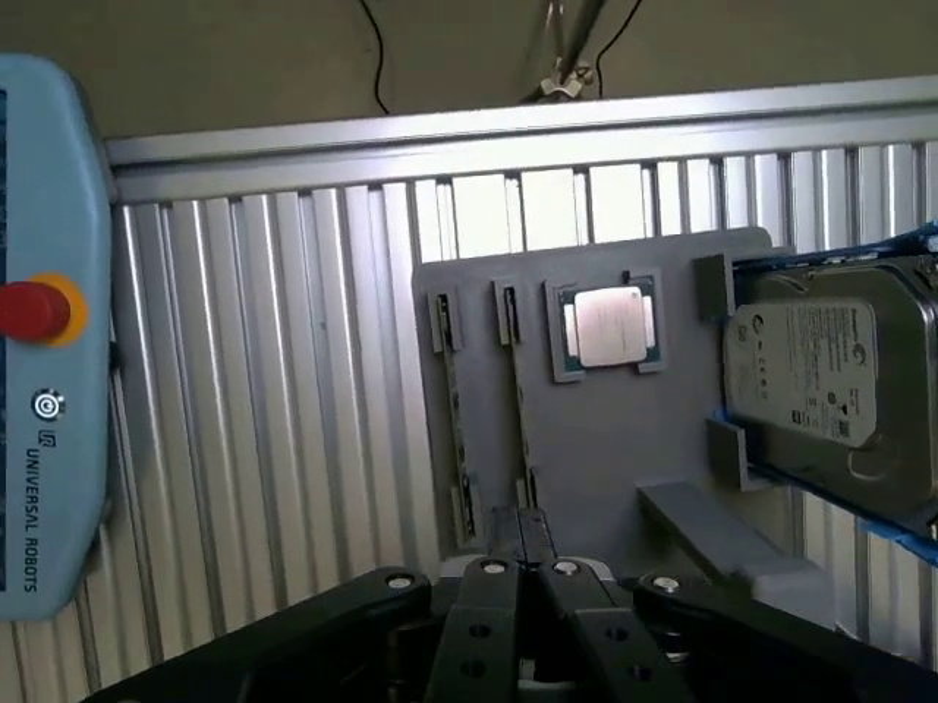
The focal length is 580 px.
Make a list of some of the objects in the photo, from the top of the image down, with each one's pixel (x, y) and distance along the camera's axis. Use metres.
- computer processor chip: [610, 327], 0.317 m
- silver hard drive: [830, 377], 0.238 m

